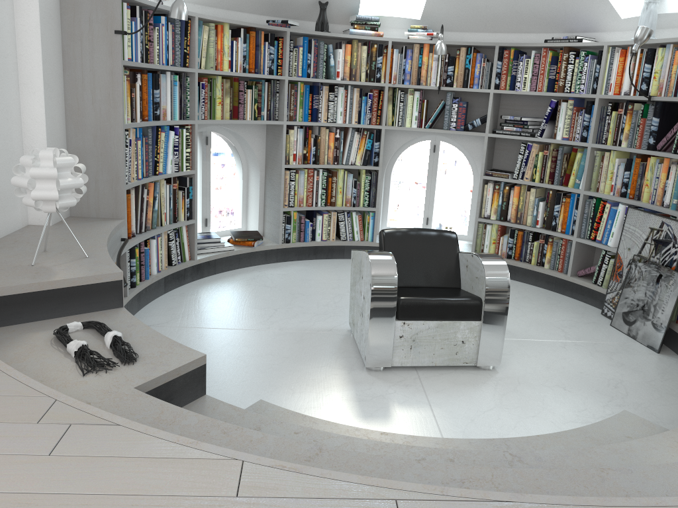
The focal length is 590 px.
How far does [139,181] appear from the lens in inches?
153

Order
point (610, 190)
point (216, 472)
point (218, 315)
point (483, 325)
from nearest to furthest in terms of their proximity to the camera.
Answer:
point (216, 472) → point (483, 325) → point (218, 315) → point (610, 190)

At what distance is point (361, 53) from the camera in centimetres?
525

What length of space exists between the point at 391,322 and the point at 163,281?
1940 millimetres

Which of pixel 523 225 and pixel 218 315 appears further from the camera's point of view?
pixel 523 225

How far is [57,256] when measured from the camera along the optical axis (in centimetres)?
284

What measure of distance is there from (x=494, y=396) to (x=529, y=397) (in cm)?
19

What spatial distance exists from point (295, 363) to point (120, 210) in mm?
1464

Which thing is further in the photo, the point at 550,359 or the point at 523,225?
the point at 523,225

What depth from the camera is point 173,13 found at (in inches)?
136

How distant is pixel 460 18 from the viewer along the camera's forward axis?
17.3 feet

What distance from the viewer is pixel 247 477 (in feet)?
4.33

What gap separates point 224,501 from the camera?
4.06 ft

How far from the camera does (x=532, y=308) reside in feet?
15.1

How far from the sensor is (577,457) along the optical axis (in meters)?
2.07

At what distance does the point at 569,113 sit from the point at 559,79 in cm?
29

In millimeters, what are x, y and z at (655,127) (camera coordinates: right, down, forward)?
(2269, -784, 4212)

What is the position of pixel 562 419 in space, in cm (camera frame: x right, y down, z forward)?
(114, 93, 300)

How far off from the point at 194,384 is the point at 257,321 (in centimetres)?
174

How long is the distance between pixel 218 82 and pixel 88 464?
3790mm

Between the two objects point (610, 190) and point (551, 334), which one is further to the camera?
point (610, 190)

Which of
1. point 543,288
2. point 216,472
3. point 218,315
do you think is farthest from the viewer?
point 543,288

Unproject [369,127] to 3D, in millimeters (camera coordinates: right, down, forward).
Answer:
(282, -1002, 5384)
